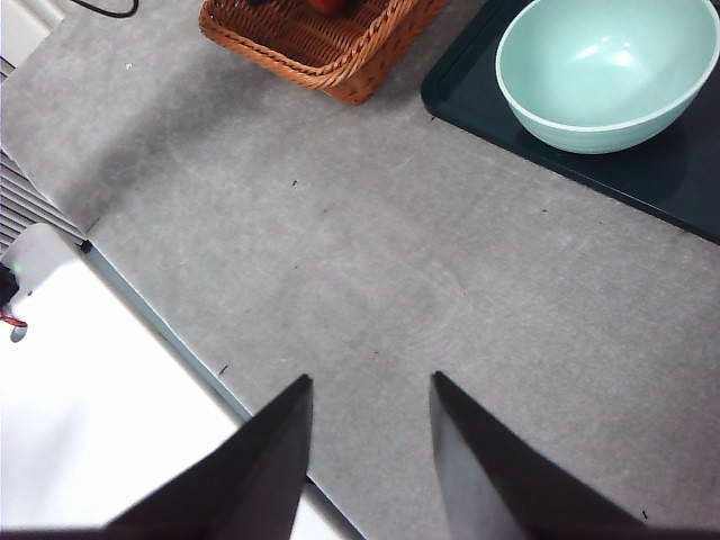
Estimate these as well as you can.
### Is the wicker basket at pixel x=343, y=56 over to the left of my hand? Return a boolean.
true

### Is the tray at pixel x=666, y=177 within 21 inches of the gripper's fingertips by straight-line distance? Return a boolean.
true

### Vertical direction only, in the image: which way is the tray at pixel x=666, y=177 from the wicker basket at pixel x=343, y=56, up or down?
down

### In comparison with the teal bowl at pixel x=596, y=73, is the wicker basket at pixel x=343, y=56 positioned left or right in the photo?
left

